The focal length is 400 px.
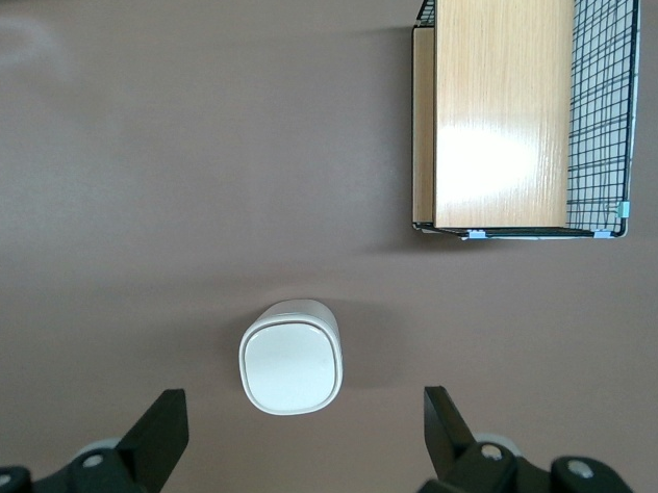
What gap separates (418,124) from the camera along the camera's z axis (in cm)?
60.6

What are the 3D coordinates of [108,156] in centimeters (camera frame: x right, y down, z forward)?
(-35.3, -14.4, 64.3)

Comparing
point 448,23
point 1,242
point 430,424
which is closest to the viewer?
point 430,424

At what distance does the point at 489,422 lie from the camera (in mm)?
659

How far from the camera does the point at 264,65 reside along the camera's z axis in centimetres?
62.4

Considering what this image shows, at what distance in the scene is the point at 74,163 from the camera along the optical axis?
0.65 meters

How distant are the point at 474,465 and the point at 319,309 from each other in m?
0.51

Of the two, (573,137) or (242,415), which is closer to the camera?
(573,137)

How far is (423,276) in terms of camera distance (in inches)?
25.30

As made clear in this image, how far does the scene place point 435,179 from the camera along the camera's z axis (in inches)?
18.69

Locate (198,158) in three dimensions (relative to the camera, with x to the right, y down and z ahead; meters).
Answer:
(-0.207, -0.140, 0.639)

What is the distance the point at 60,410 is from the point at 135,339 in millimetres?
184

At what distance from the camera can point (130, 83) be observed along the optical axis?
633 mm

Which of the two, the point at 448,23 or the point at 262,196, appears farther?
the point at 262,196

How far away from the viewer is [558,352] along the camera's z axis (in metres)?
0.65

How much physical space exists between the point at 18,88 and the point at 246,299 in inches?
19.39

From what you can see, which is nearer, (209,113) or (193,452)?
(209,113)

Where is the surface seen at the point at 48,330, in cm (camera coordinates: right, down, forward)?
(-46.9, 14.0, 67.0)

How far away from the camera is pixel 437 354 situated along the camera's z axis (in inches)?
25.68

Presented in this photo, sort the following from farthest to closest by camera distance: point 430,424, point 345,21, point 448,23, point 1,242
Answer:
1. point 1,242
2. point 345,21
3. point 448,23
4. point 430,424

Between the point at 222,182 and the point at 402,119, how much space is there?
30.1 cm

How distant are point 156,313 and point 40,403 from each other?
259mm

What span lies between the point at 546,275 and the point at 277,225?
43.8 centimetres
